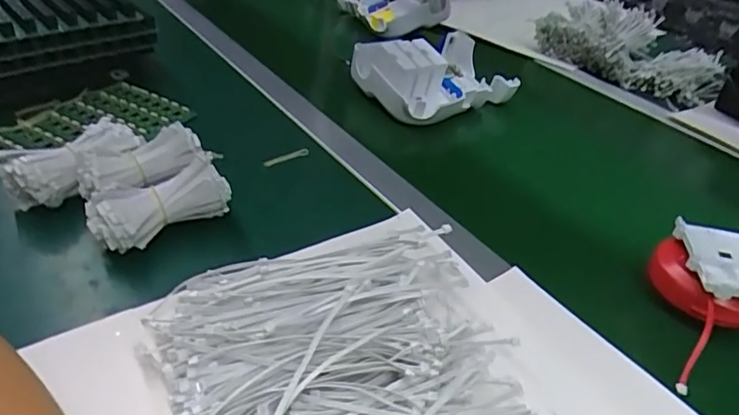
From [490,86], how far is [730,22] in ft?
4.916

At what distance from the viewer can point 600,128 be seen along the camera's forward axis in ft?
3.377

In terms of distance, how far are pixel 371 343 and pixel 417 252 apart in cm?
9.0

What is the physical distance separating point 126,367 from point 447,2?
734mm

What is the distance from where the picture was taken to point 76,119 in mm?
566

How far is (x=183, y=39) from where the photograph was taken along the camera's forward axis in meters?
0.803

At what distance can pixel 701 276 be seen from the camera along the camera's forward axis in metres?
0.391

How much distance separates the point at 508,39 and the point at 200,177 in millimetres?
689

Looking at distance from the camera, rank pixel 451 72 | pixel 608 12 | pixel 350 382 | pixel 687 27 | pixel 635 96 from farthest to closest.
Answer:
pixel 687 27
pixel 608 12
pixel 635 96
pixel 451 72
pixel 350 382

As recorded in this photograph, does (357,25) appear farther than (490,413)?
Yes

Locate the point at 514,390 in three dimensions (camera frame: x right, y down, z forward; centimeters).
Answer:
(9.6, 12.2, 35.7)

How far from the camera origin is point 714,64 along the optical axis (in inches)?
32.88

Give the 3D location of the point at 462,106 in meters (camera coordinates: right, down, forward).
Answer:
(0.115, -0.125, 0.662)

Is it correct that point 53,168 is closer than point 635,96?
Yes

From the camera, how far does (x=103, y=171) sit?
438mm

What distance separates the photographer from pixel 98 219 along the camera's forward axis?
16.02 inches

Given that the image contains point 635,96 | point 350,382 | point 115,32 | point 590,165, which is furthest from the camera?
point 590,165

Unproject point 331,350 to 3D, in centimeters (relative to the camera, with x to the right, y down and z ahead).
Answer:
(-2.4, 8.9, 33.4)

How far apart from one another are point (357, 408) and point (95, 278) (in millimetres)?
231

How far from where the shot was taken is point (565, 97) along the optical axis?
3.073 feet

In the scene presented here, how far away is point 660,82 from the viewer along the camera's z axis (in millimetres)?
776

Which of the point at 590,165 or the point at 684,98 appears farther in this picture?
the point at 590,165
